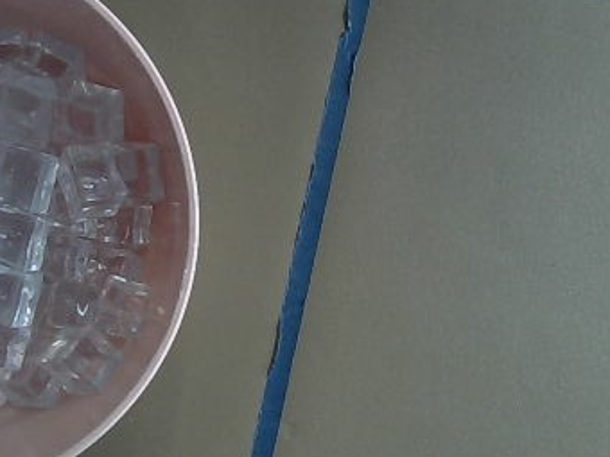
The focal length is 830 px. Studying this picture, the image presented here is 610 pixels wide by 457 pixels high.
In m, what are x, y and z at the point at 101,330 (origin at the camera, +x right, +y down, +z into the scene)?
(-0.082, 0.041, 0.329)

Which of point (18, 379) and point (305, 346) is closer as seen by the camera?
point (18, 379)

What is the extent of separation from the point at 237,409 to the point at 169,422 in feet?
0.10

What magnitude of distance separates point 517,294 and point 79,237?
200mm

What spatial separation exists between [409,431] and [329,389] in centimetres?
4.2

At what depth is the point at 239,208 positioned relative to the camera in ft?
1.25

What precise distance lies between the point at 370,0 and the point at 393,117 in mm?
55

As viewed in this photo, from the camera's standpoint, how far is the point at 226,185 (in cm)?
38.1

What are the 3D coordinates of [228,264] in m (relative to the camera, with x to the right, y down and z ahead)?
(-0.035, 0.017, 0.381)

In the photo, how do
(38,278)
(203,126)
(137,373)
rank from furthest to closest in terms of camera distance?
(203,126) → (38,278) → (137,373)

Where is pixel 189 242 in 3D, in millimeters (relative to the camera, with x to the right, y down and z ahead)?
(-41, 5, 291)

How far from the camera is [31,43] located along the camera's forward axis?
335 millimetres

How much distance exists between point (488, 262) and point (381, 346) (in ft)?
0.21

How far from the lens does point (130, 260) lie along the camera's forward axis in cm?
33.7

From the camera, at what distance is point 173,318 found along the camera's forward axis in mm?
289

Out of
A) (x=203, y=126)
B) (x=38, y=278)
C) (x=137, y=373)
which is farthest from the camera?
(x=203, y=126)

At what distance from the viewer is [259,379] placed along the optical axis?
38.1 centimetres

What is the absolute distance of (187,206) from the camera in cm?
29.3

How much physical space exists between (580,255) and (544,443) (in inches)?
3.49

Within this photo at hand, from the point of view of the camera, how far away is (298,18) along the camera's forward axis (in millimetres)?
385

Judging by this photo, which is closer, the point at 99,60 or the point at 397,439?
the point at 99,60

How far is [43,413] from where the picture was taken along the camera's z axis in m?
0.33
